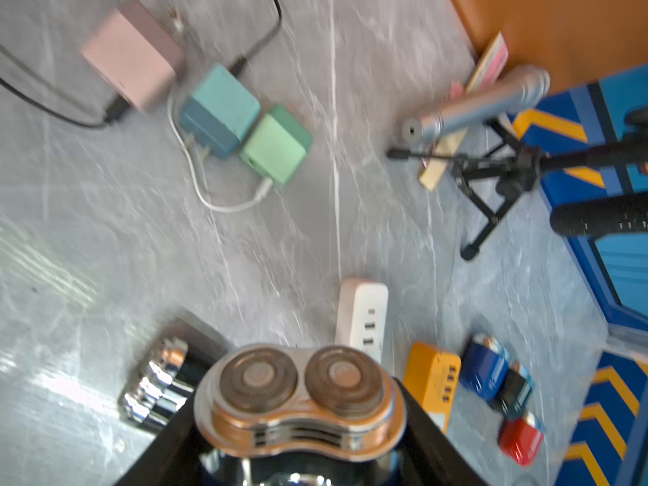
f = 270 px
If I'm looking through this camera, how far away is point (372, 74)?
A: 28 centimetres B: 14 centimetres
A
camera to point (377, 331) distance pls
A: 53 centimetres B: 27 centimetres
B
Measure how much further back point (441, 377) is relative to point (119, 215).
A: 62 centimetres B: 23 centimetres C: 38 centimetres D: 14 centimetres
D
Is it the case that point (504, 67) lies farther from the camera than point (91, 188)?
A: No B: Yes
B
